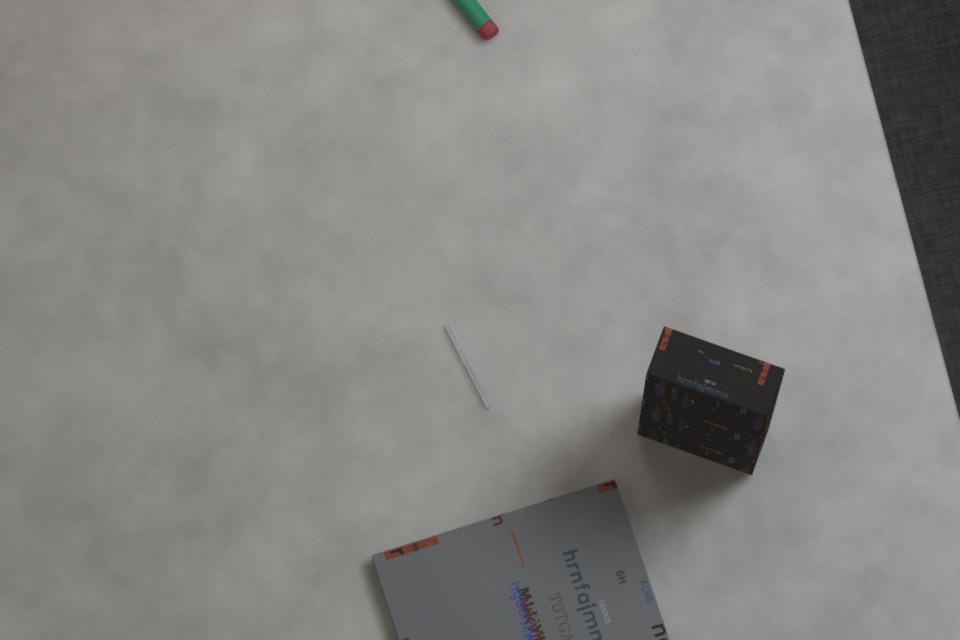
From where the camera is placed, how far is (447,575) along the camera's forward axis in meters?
3.146

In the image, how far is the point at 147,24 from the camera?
10.770ft

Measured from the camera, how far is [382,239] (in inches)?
127.31

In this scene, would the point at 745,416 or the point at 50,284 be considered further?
the point at 50,284

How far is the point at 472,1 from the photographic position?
128.84 inches

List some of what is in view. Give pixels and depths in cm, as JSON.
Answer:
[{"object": "box", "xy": [708, 400], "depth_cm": 301.9}]

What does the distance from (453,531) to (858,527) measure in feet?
1.037

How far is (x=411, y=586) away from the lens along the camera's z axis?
3.144 m

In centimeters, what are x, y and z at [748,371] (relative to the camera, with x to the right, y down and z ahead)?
(19.9, 3.8, 301.2)

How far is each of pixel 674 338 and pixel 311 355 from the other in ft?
1.101

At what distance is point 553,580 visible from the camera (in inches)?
123.82

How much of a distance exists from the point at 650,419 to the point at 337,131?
0.358 metres

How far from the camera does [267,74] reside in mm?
3271

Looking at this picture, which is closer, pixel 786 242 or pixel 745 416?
pixel 745 416

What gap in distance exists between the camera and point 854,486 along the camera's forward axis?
3179 mm

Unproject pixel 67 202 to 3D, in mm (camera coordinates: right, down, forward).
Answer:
(-329, -94, 3242)

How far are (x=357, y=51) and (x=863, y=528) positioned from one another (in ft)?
1.836
